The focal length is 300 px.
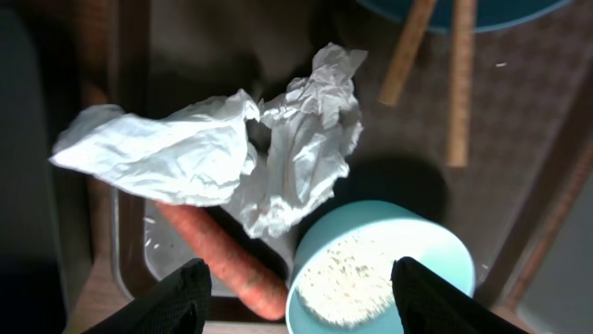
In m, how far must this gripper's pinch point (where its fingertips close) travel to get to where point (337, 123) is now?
0.080

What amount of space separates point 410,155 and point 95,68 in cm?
19.4

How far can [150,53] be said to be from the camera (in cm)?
15.9

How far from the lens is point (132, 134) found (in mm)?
133

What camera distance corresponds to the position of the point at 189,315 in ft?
0.267

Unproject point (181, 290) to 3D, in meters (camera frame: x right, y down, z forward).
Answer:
(-0.030, 0.031, 0.075)

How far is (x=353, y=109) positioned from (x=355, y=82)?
0.033 meters

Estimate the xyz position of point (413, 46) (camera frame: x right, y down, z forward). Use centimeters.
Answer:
(4.6, -4.9, 12.1)

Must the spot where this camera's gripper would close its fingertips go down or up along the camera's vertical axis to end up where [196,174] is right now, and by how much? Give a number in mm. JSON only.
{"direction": "up", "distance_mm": 30}

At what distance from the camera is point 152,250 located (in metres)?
0.202

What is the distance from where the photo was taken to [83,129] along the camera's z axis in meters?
0.135

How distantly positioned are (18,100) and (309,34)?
0.160 metres

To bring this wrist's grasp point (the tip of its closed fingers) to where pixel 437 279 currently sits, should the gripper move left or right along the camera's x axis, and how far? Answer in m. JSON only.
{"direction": "right", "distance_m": 0.036}

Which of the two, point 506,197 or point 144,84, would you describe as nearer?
point 144,84

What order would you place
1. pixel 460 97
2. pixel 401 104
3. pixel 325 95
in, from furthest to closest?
pixel 401 104
pixel 325 95
pixel 460 97

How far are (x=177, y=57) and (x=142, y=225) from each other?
108mm

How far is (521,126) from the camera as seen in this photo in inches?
8.14

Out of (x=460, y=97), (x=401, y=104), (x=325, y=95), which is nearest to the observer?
(x=460, y=97)

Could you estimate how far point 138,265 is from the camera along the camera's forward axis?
0.657 ft

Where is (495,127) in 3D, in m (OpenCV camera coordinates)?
(0.134, -0.027, 0.204)

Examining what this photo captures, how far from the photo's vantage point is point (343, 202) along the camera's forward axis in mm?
209

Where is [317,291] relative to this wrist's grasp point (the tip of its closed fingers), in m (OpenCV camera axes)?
(0.014, 0.053, 0.116)

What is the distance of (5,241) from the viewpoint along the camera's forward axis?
0.608 ft

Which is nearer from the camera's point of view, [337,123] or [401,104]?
[337,123]

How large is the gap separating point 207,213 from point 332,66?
114 millimetres

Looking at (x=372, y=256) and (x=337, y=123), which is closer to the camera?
(x=337, y=123)

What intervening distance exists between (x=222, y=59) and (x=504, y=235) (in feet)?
0.815
